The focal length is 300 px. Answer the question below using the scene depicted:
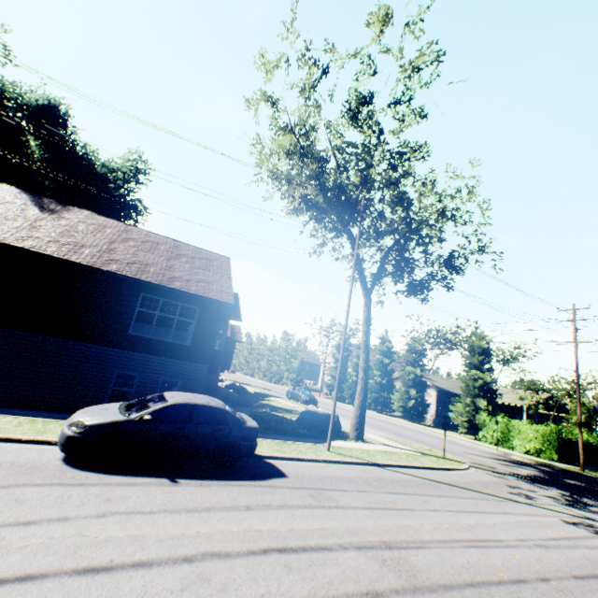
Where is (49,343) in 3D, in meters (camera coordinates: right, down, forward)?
(-10.87, 1.94, 13.05)

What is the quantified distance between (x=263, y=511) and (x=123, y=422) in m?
3.91

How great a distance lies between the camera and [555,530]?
823cm

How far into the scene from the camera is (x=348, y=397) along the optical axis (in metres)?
47.2

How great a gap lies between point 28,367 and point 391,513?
14853mm

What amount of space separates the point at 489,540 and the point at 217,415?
717 centimetres

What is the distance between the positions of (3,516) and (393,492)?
879cm

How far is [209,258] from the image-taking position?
2073 cm

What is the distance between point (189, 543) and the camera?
15.2 ft

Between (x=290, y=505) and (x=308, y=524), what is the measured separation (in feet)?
2.63

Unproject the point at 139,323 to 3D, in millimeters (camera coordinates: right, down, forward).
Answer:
(-19581, 3043, 36750)

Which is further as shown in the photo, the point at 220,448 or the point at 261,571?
the point at 220,448

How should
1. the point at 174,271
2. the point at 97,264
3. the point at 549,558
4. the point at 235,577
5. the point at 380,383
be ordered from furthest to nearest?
the point at 380,383 → the point at 174,271 → the point at 97,264 → the point at 549,558 → the point at 235,577

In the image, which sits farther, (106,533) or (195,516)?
(195,516)

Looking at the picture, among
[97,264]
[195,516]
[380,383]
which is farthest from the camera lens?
[380,383]

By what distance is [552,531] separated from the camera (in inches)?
320

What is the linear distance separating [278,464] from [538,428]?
25.1m

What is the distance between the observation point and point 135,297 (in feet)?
48.4

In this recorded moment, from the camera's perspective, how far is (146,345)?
577 inches

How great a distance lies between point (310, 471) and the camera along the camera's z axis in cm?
945

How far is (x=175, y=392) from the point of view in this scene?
8883mm

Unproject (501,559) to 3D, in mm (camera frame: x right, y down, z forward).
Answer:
(4057, 5218, 5996)

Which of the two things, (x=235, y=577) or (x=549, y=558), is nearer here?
(x=235, y=577)
